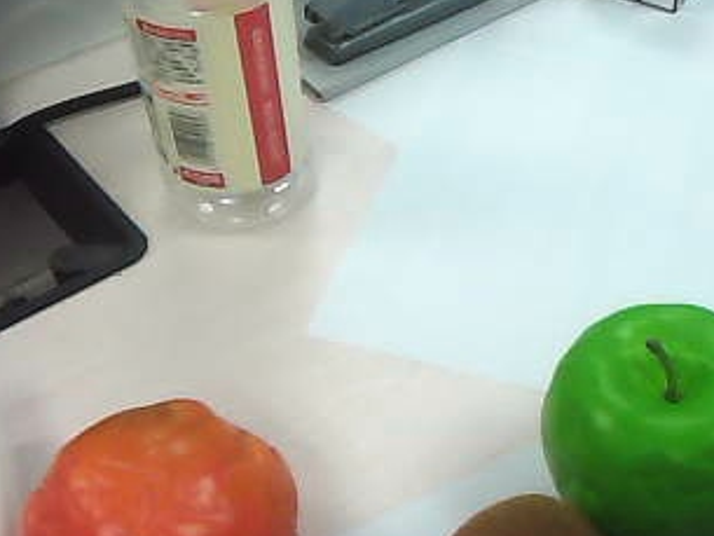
* **point <364, 186> camera range:** 474mm
* **point <518, 71> camera range:** 525mm
* **point <476, 218> camera range:** 455mm
* **point <361, 40> camera range:** 532mm
* **point <272, 410> camera range:** 394mm
* **point <701, 223> camera range:** 445mm
* **measured distance point <272, 410> to point <476, 218>:** 125mm
* **point-to-point distance point <701, 223>–point <364, 186>:** 149mm
